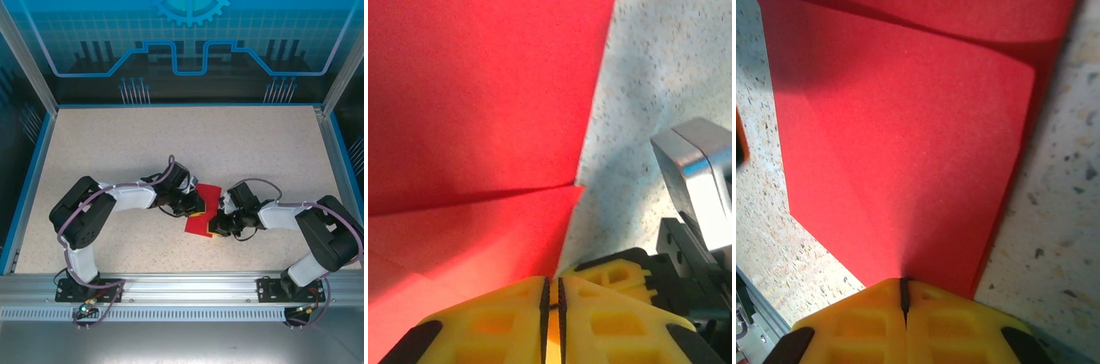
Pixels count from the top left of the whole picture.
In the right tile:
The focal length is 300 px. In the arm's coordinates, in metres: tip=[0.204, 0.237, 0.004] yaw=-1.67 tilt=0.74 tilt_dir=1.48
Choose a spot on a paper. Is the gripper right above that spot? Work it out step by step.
Paper: pixel (902, 145)
Spot straight below the gripper: (909, 293)
Error right in the image ~ 0.000 m
Error up in the image ~ 0.049 m
Image right, in the arm's axes = (cos(yaw), sin(yaw)) = (cos(-1.67), sin(-1.67)) = (-0.099, -0.995)
Image up, in the arm's axes = (-sin(yaw), cos(yaw)) = (0.995, -0.099)
Move = error right * image right + error up * image up = 0.000 * (-0.099, -0.995) + 0.049 * (0.995, -0.099) = (0.049, -0.005) m
Goal = tip + move = (0.204, 0.237) + (0.049, -0.005) = (0.253, 0.232) m
Length of the move = sqrt(0.049**2 + (-0.005)**2) = 0.049 m
Lined up (within 0.02 m)? 0.049 >= 0.02, so no
